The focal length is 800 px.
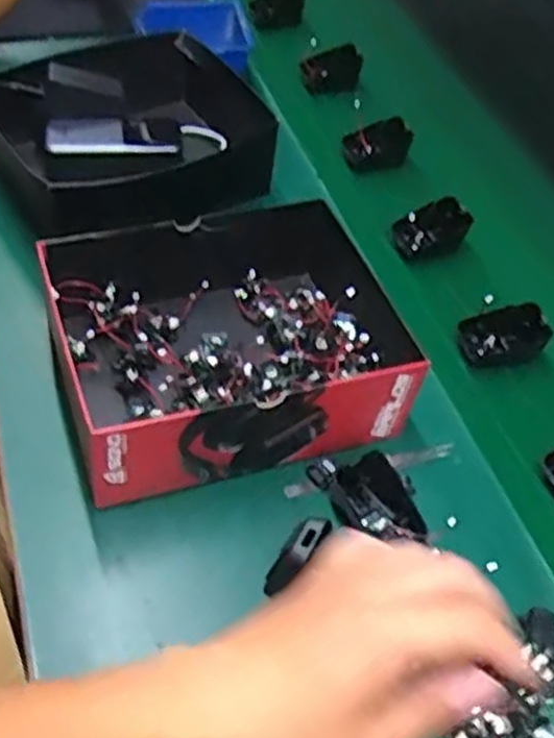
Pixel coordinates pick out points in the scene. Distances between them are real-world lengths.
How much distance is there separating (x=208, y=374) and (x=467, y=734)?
0.279 m

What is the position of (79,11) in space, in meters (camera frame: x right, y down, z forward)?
(-0.223, -0.405, 0.881)

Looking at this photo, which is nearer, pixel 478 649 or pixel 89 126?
pixel 478 649

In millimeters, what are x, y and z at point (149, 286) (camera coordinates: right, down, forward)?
(-104, -68, 644)

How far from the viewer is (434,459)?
60.5cm

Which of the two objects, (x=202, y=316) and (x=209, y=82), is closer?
(x=202, y=316)

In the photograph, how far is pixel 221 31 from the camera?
0.876 meters

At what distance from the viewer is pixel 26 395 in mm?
634

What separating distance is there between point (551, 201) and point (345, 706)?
0.718m

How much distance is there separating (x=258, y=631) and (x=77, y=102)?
0.530 metres

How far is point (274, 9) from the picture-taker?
95.7 centimetres

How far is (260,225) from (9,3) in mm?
422

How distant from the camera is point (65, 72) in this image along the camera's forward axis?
2.298ft

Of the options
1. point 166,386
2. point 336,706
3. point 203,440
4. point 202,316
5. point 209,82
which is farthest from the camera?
point 209,82

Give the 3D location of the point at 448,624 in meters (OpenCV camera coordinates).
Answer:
(0.074, 0.111, 0.359)

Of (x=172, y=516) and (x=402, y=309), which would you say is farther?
(x=402, y=309)

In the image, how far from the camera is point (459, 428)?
620 mm

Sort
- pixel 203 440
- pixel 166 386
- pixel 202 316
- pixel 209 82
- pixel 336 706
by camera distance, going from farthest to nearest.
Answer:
pixel 209 82 > pixel 202 316 > pixel 166 386 > pixel 203 440 > pixel 336 706

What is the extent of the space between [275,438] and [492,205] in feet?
1.498

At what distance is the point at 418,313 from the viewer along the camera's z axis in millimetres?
860

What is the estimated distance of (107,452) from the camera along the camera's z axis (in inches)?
19.68

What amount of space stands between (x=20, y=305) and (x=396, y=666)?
0.434 m

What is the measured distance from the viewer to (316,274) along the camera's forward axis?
70.4cm
